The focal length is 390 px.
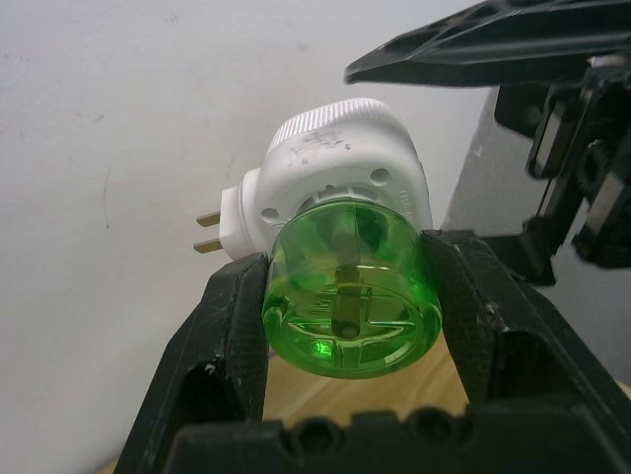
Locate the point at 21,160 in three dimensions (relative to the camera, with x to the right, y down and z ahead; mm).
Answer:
(-108, -28, 140)

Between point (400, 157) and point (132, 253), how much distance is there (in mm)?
149

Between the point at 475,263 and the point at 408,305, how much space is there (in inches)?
0.66

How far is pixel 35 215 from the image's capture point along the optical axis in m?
0.152

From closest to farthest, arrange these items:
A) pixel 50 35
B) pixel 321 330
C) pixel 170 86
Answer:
pixel 321 330 → pixel 50 35 → pixel 170 86

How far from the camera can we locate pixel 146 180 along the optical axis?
184 millimetres

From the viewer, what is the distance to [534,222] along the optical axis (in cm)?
14.0

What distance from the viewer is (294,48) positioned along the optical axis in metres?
0.228

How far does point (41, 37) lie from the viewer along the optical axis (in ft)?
0.428

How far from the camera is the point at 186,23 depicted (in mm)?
170

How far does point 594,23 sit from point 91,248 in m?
0.197

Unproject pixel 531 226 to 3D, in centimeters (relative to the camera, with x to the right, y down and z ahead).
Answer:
(7.8, -0.3, 14.0)

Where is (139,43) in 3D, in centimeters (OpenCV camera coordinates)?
(-7.2, -7.8, 15.7)

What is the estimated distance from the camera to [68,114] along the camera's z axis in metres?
0.147

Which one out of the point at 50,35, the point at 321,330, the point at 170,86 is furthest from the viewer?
the point at 170,86

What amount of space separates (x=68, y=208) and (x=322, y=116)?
0.386 ft

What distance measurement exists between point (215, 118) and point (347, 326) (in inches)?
5.99

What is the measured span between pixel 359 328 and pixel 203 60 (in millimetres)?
154

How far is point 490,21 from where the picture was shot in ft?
0.305

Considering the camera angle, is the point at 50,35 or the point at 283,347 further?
the point at 50,35

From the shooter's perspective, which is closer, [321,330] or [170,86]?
[321,330]

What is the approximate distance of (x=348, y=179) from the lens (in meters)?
0.104

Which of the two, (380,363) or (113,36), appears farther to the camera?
(113,36)
